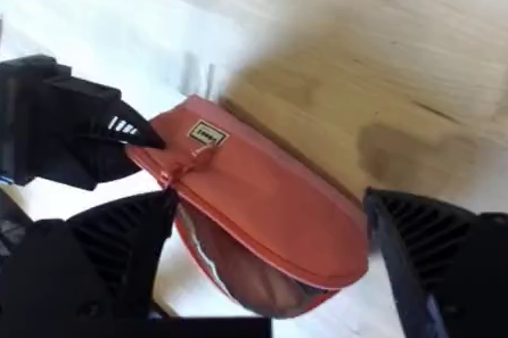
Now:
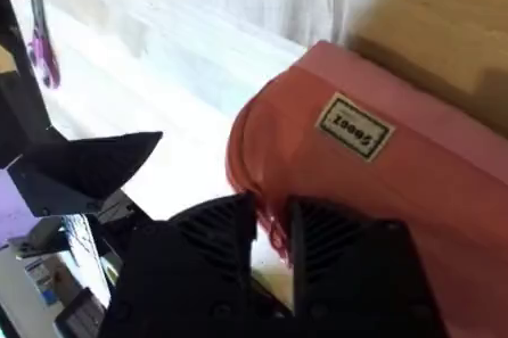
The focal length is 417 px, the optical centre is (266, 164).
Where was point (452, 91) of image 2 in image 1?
[260, 128]
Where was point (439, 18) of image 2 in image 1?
[254, 89]
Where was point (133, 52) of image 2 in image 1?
hidden
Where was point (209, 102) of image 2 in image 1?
hidden
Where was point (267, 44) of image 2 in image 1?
[169, 96]
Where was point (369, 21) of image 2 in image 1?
[224, 87]
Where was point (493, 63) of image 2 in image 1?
[276, 113]
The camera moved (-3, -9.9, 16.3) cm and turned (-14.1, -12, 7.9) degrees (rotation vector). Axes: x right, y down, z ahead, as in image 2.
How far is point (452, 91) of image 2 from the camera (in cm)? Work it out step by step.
Match in image 1: (260, 128)
Lens distortion: small
Corrected for the turn = (260, 128) rotated by (14.1, 12, -7.9) degrees = (338, 13)
Parallax in x = 338 - 452 = -114 px
Pixels from centre = 338 - 266 = 72 px
Depth = (focal length * move right - pixels from centre * move ahead) / parallax = (417 * (-3) - 72 * 16.3) / (-114) = (-1251 - 1173.6) / (-114) = -2424.6 / (-114) = 21.3 cm
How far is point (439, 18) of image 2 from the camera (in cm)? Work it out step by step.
Match in image 1: (254, 89)
Lens distortion: small
Corrected for the turn = (254, 89) rotated by (14.1, 12, -7.9) degrees = (326, -30)
Parallax in x = 326 - 439 = -113 px
Pixels from centre = 326 - 266 = 60 px
Depth = (focal length * move right - pixels from centre * move ahead) / parallax = (417 * (-3) - 60 * 16.3) / (-113) = (-1251 - 978) / (-113) = -2229 / (-113) = 19.7 cm
